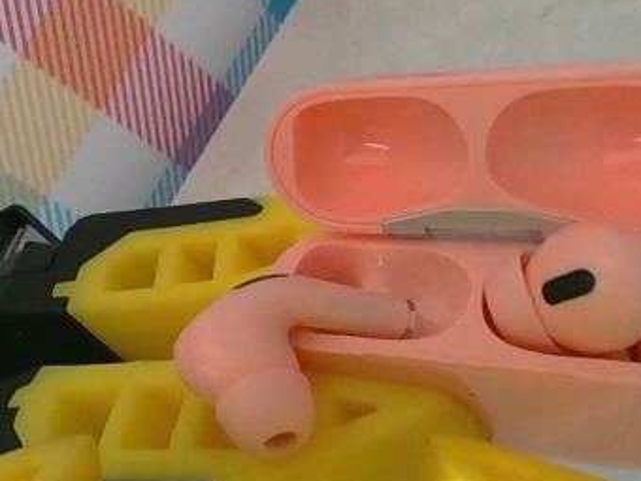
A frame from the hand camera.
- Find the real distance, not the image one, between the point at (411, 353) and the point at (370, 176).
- 1 inch
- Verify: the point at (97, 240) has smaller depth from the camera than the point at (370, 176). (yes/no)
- no
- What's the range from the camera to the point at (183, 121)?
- 27 inches
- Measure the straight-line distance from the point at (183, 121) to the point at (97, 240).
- 22 inches
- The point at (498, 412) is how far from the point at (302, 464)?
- 1 inch
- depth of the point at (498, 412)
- 4 inches
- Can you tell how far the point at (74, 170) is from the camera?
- 24 inches
